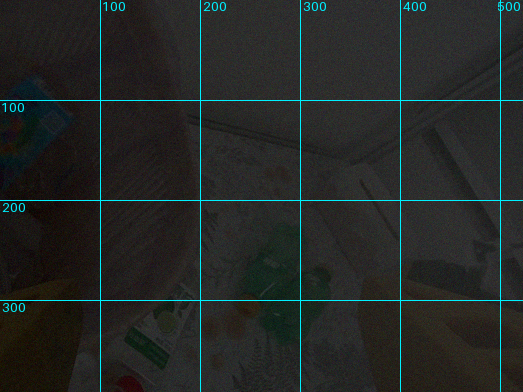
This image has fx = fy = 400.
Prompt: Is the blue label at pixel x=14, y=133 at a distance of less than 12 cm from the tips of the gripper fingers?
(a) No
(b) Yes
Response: (a) No

